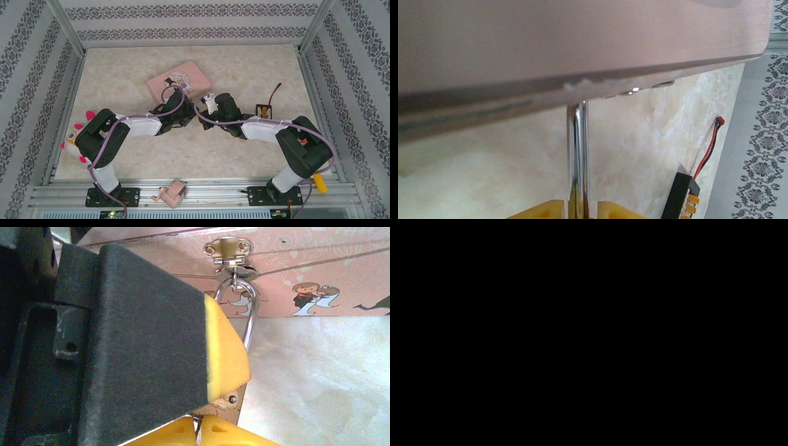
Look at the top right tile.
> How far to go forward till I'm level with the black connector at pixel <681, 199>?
Ignoring sideways offset, the black connector at pixel <681, 199> is ahead of the fingertips along the approach axis by 18.0 centimetres.
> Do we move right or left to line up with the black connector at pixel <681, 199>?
From the hand's current position, the black connector at pixel <681, 199> is to the right.
